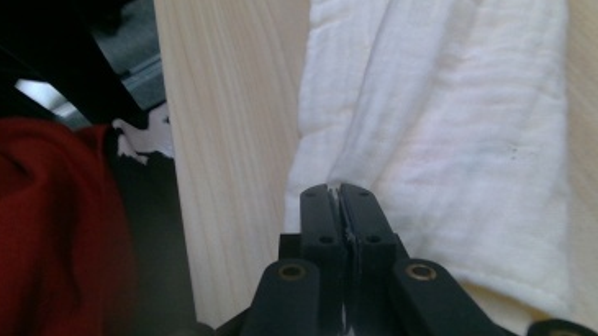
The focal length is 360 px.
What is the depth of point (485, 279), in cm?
9.0
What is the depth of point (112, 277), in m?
0.21
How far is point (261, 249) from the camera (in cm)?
12.5
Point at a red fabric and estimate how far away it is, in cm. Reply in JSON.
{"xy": [36, 243], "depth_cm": 19.6}
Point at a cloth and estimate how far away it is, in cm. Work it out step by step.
Location: (448, 145)
Endpoints: (295, 156), (567, 156)
Apparent span = 567 - 295 = 272 px
Real span ≈ 8.1 cm
Distance = focal length * real span / apparent span = 360 * 8.1 / 272 = 10.7 cm
